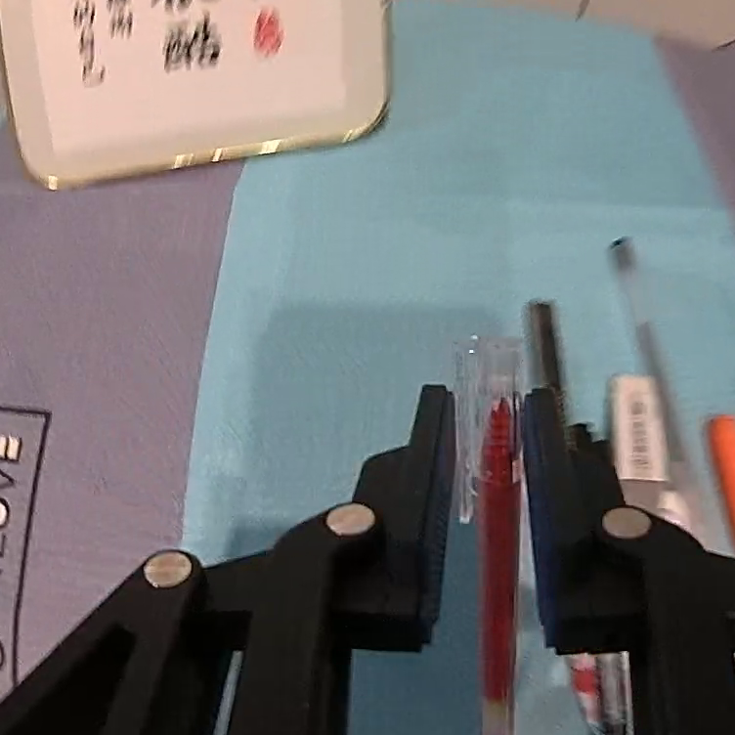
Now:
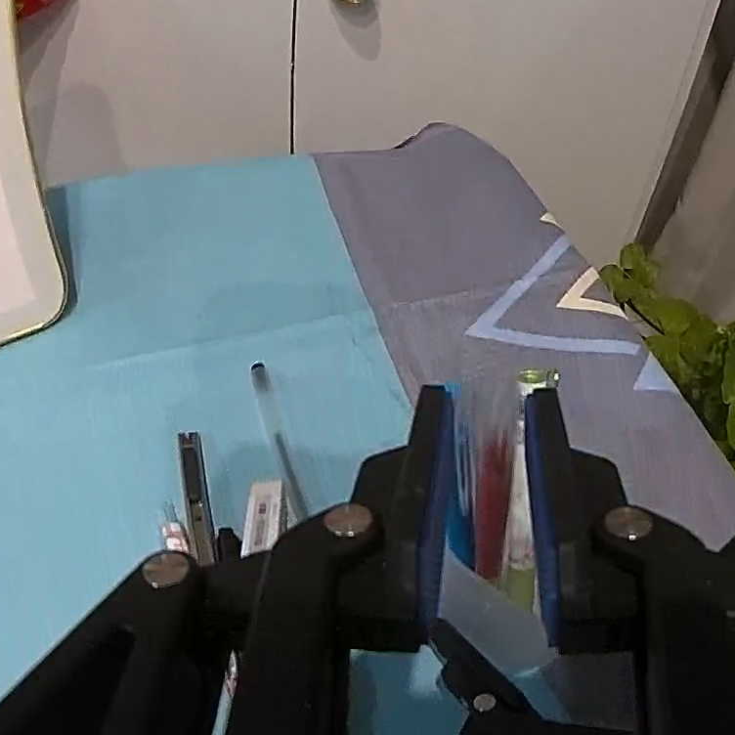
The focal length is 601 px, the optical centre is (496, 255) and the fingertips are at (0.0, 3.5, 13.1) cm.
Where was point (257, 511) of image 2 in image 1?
[631, 410]
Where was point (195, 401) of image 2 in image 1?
[540, 267]
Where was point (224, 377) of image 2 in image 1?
[575, 247]
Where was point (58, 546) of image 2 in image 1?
[345, 416]
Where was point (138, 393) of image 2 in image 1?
[468, 243]
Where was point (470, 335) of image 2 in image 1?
out of view
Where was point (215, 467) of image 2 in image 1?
[569, 350]
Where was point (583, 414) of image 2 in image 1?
out of view
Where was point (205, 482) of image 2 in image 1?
[563, 365]
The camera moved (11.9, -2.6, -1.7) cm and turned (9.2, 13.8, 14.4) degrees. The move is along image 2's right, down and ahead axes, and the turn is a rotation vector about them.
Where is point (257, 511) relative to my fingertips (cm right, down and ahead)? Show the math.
In image 1: (631, 410)
Lens distortion: too large to triangulate
Depth by eye ≈ 22.7 cm
Right of the camera ≈ -10.3 cm
Down from the camera ≈ 11.0 cm
Offset = (right, down, depth) - fingertips = (-10.3, 11.0, 22.7) - (0.0, 3.5, 13.1) = (-10.3, 7.5, 9.6) cm
If I closed now, would that point be between the fingertips? no
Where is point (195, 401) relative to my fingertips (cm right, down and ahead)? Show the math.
In image 1: (540, 267)
Lens distortion: too large to triangulate
Depth by eye ≈ 27.3 cm
Right of the camera ≈ -15.3 cm
Down from the camera ≈ 7.5 cm
Offset = (right, down, depth) - fingertips = (-15.3, 7.5, 27.3) - (0.0, 3.5, 13.1) = (-15.3, 4.0, 14.2) cm
If I closed now, would that point be between the fingertips? no
